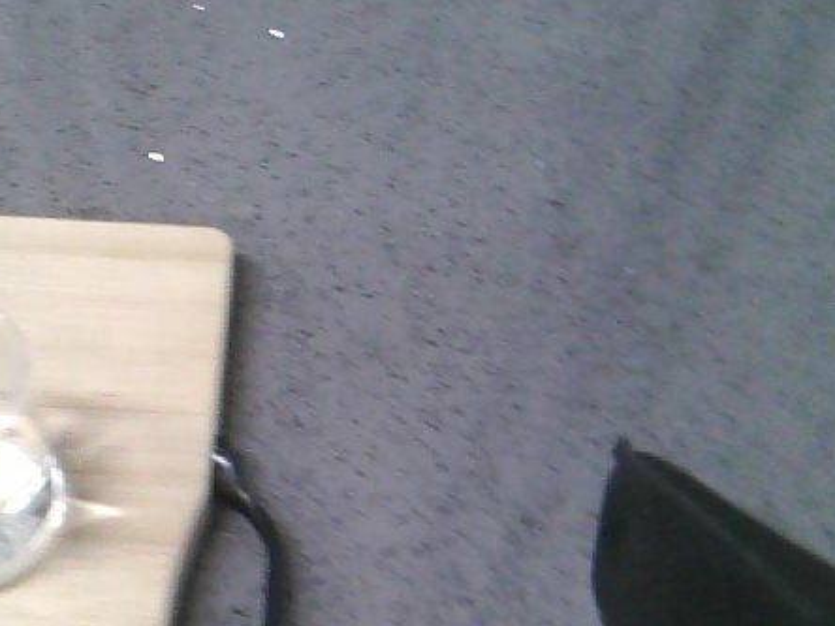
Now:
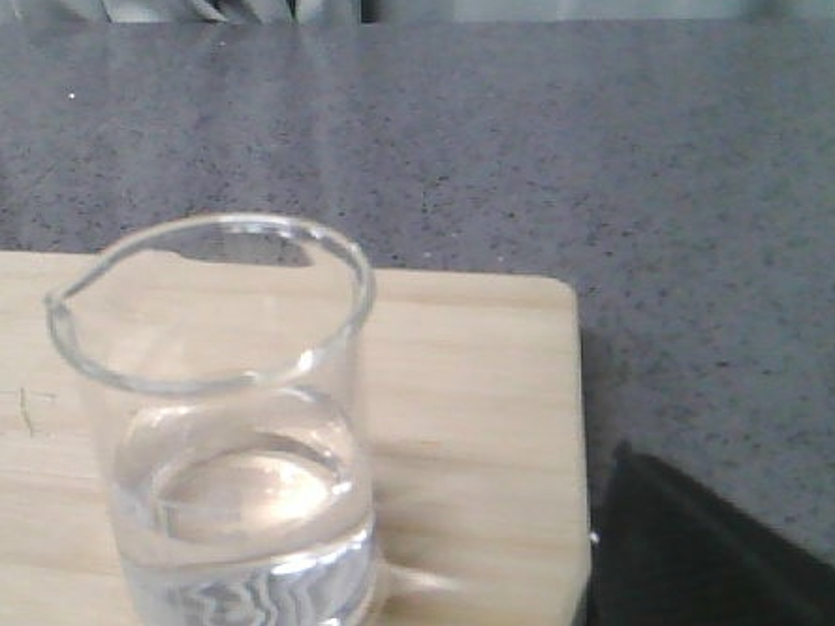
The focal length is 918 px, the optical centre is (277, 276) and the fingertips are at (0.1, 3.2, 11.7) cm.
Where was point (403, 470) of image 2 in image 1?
[88, 421]
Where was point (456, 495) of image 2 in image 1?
[124, 439]
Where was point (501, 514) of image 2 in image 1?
[152, 453]
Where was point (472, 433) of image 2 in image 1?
[139, 384]
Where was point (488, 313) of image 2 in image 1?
[161, 268]
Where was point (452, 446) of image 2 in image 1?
[124, 396]
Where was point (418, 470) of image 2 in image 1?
[99, 420]
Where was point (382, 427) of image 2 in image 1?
[75, 382]
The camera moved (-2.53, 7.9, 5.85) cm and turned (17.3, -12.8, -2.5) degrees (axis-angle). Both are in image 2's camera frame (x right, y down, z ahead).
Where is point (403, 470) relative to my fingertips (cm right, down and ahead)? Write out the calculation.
In image 1: (88, 421)
Lens distortion: small
With the camera's turn undone = (88, 421) rotated by (-17.3, 12.8, 2.5) degrees = (276, 718)
Disparity in y = 718 - 470 = 248 px
Pixels from centre = 718 - 276 = 442 px
Depth = (focal length * move down - pixels from centre * move ahead) / disparity = (918 * 7.9 - 442 * 5.85) / 248 = (7252.2 - 2585.7) / 248 = 4666.5 / 248 = 18.8 cm
Right of the camera = (x - centre x) * depth / focal length = (403 - 277) * 18.8 / 918 = 2.6 cm
Down from the camera = (y - centre y) * depth / focal length = (470 - 276) * 18.8 / 918 = 4.0 cm
Offset = (right, down, depth) - fingertips = (2.6, 4.0, 18.8) - (0.1, 3.2, 11.7) = (2.5, 0.8, 7.1) cm
Between the fingers? no
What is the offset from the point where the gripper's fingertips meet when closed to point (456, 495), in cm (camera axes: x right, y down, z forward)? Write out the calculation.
In image 1: (124, 439)
Lens distortion: small
With the camera's turn undone = (124, 439) rotated by (-17.3, 12.8, 2.5) degrees = (313, 744)
Disparity in y = 744 - 495 = 249 px
Pixels from centre = 744 - 276 = 468 px
Depth = (focal length * move down - pixels from centre * move ahead) / disparity = (918 * 7.9 - 468 * 5.85) / 249 = (7252.2 - 2737.8) / 249 = 4514.4 / 249 = 18.1 cm
Right of the camera = (x - centre x) * depth / focal length = (456 - 277) * 18.1 / 918 = 3.5 cm
Down from the camera = (y - centre y) * depth / focal length = (495 - 276) * 18.1 / 918 = 4.3 cm
Offset = (right, down, depth) - fingertips = (3.5, 4.3, 18.1) - (0.1, 3.2, 11.7) = (3.4, 1.1, 6.4) cm
Between the fingers? no
